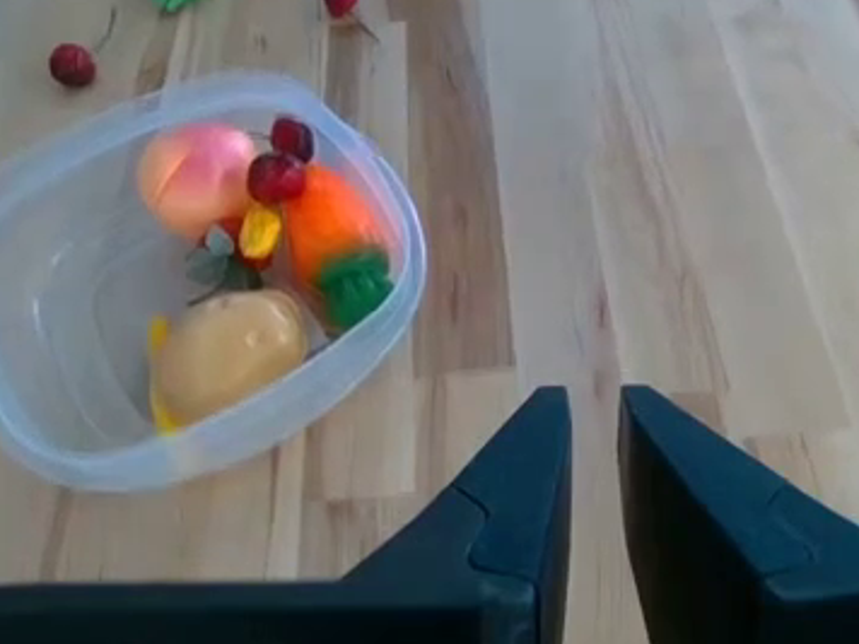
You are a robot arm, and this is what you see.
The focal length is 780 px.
Planning a pinch grasp on the tan ball seen at (237, 341): how wide is it? 5.8 centimetres
Is the peach ball seen at (201, 167)'s width bigger than 7.4 centimetres? no
Let me check the distance from the orange carrot seen at (334, 223) to the tan ball seen at (237, 341). 6.7 centimetres
Which is farther away in this picture, the tan ball seen at (237, 341) or the peach ball seen at (201, 167)? the peach ball
